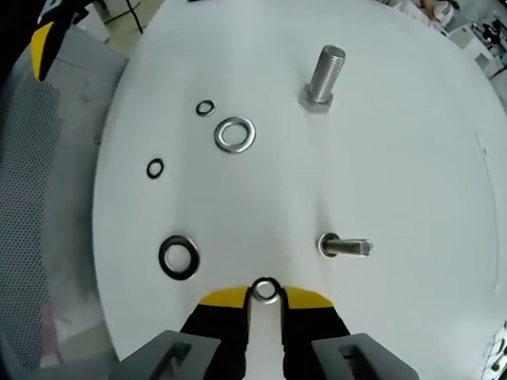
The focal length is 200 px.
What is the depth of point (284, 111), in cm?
17.3
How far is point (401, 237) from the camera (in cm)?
14.9
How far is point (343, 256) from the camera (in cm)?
14.7
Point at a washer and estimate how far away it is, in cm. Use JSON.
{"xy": [227, 147], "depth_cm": 16.4}
